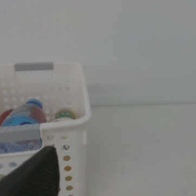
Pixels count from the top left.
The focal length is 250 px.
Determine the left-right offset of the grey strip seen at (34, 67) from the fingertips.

For the grey strip seen at (34, 67): 18.5 cm to the left.

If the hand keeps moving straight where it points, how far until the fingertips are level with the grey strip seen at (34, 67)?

About 38.2 cm, forward only.

